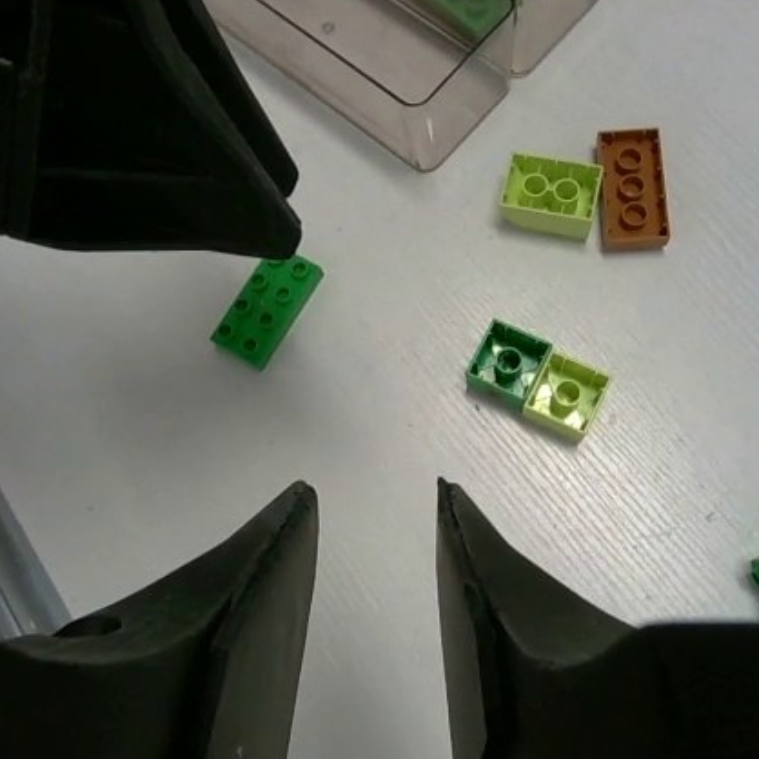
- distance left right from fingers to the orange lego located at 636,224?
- 12.2 centimeters to the right
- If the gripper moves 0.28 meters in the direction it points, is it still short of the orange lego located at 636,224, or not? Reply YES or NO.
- NO
